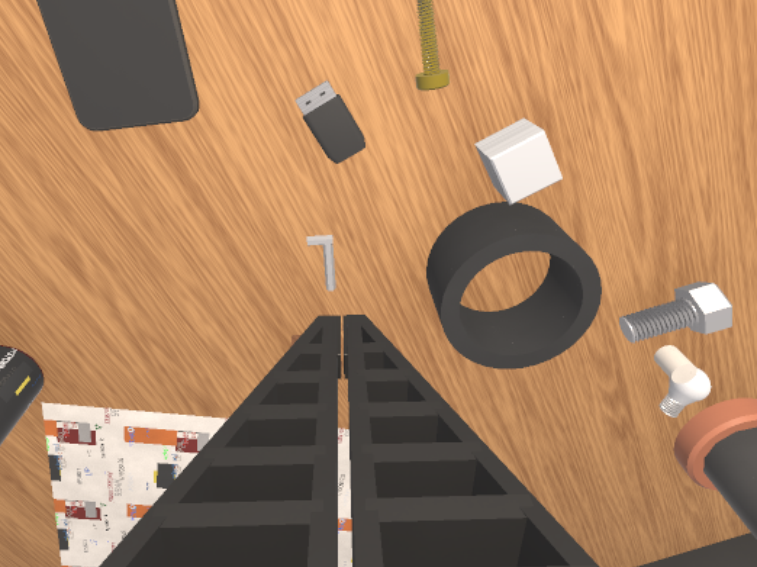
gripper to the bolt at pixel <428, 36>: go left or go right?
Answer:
right
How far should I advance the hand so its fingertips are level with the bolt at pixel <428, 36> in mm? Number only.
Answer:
174
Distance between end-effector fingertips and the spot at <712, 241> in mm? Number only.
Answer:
332
